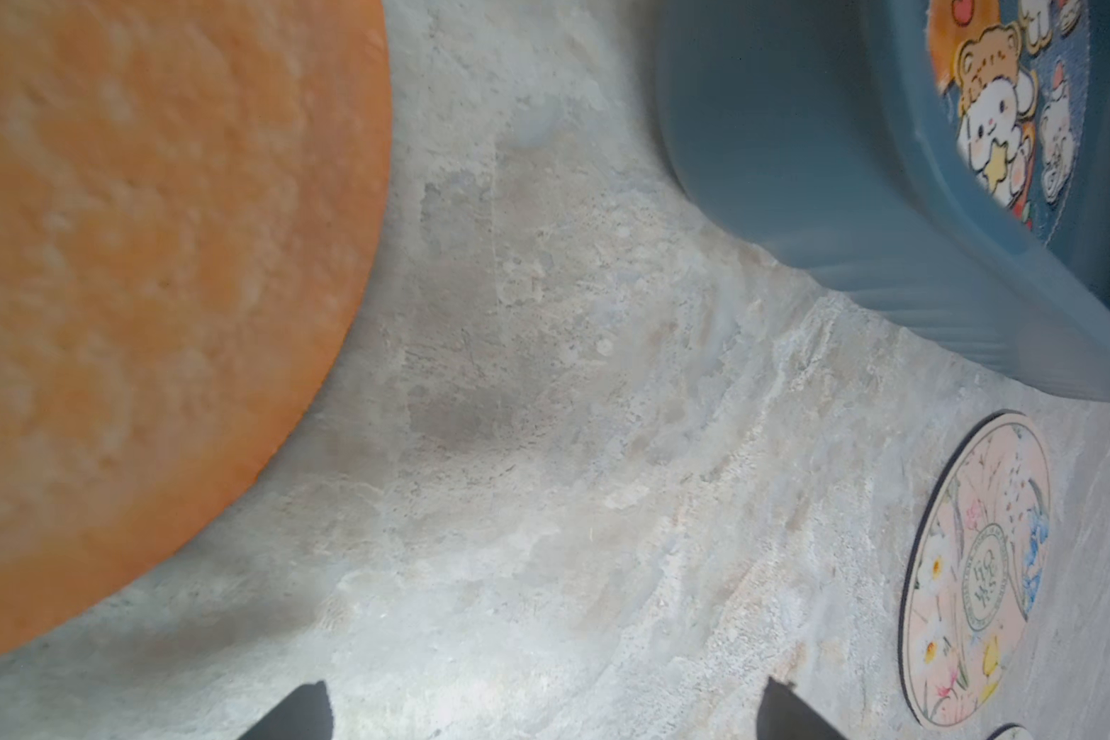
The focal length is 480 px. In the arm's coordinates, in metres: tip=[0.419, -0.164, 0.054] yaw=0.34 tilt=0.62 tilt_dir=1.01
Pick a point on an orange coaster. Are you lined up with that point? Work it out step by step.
Orange coaster: at (104, 277)
Where the gripper would land if lowered vertically: (480, 605)
Error right in the picture ≈ -0.070 m
Error up in the picture ≈ 0.075 m
Picture right, in the arm's axes = (cos(yaw), sin(yaw)) = (cos(0.34), sin(0.34)) = (0.943, 0.333)
Picture up, in the arm's axes = (-sin(yaw), cos(yaw)) = (-0.333, 0.943)
Move = error right · picture right + error up · picture up = -0.070 · (0.943, 0.333) + 0.075 · (-0.333, 0.943) = (-0.091, 0.047) m
New position = tip + move = (0.419, -0.164) + (-0.091, 0.047) = (0.328, -0.117) m
Length of the move = √((-0.091)² + 0.047²) = 0.102 m
Lined up (within 0.02 m)? 0.102 ≥ 0.02, so no
